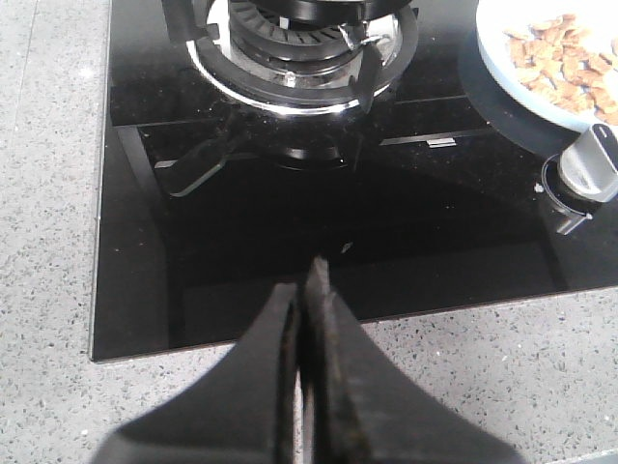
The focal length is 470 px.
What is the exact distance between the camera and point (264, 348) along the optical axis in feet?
0.279

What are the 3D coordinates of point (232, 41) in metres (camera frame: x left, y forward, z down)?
(0.058, 0.354, -0.126)

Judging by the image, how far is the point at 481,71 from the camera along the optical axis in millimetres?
382

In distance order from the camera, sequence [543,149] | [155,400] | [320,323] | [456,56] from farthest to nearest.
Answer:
[456,56] → [543,149] → [155,400] → [320,323]

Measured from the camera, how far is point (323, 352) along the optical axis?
3.51 inches

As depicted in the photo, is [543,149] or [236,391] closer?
[236,391]

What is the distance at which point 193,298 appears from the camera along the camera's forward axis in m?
0.269

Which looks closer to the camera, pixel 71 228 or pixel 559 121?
pixel 71 228

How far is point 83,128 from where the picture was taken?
330mm

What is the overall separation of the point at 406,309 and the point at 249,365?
0.685ft

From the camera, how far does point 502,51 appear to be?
0.371m

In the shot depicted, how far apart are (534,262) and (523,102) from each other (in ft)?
0.400

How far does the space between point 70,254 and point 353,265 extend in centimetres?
16.8

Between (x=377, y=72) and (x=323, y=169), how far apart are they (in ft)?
0.234

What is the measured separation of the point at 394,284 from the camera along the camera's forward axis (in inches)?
11.07

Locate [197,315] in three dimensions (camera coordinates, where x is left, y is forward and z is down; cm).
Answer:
(6.3, 26.4, 5.8)

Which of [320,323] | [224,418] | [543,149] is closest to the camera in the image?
[224,418]

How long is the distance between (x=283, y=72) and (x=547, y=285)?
0.226 m

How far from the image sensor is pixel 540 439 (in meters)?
0.245

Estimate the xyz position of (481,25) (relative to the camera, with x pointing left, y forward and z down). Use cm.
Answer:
(-13.4, 37.3, -14.5)

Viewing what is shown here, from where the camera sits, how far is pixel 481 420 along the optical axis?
0.817ft

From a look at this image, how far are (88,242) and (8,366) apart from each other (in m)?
0.077

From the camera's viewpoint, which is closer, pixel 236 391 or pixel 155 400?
pixel 236 391
